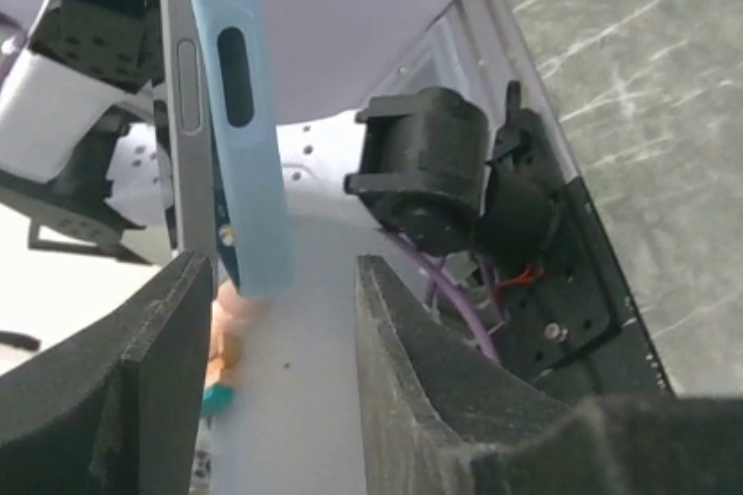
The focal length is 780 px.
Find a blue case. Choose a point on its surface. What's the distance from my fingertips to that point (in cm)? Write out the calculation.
Where the fingertips would meet: at (280, 265), depth ≈ 14.9 cm
Blue case: at (261, 261), depth ≈ 15.3 cm
Ahead = object depth - fingertip depth = 15.3 - 14.9 = 0.4 cm
Right of the fingertips ≈ -0.4 cm
Down from the fingertips ≈ 0.0 cm
Distance = √(ahead² + right² + down²) = √(0.4² + (-0.4)² + 0.0²) = 0.6 cm
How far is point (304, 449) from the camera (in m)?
0.68
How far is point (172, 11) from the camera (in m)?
0.15
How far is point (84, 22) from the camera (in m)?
0.33
